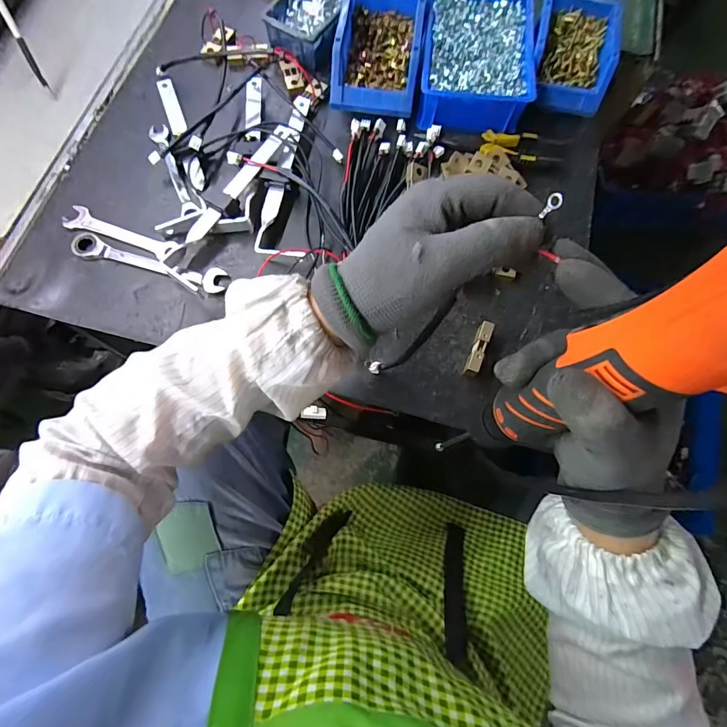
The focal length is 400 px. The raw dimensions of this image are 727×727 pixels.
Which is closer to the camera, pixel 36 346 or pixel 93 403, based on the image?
pixel 93 403

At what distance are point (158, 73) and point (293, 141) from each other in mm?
238

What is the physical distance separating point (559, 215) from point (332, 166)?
0.31m

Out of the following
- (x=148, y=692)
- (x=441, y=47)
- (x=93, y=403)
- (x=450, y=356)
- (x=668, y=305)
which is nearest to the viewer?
(x=668, y=305)

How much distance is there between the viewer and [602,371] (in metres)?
0.20

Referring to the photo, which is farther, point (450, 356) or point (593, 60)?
point (593, 60)

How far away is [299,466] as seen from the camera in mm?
1151

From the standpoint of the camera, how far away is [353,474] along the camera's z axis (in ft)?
3.74

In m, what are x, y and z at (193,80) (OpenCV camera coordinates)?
(-0.248, -0.413, 0.568)

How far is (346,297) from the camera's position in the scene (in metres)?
0.23

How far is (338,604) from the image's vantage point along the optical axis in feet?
1.42

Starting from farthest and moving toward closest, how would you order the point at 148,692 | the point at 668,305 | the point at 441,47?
the point at 441,47
the point at 148,692
the point at 668,305

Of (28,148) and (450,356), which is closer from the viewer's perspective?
(450,356)

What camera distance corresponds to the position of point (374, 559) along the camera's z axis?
510mm

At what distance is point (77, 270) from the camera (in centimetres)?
48.7

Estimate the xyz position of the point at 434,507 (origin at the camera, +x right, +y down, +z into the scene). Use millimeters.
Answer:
(107, 219, 630)

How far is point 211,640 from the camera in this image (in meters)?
0.27

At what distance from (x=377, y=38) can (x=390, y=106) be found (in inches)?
4.64

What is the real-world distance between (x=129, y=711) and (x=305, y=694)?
8.6 centimetres

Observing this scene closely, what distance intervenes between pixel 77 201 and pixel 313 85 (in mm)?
357

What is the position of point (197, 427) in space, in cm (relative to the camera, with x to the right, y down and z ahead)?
(-11.2, 4.3, 27.1)

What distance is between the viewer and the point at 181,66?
22.25 inches

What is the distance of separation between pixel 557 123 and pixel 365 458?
0.94 meters
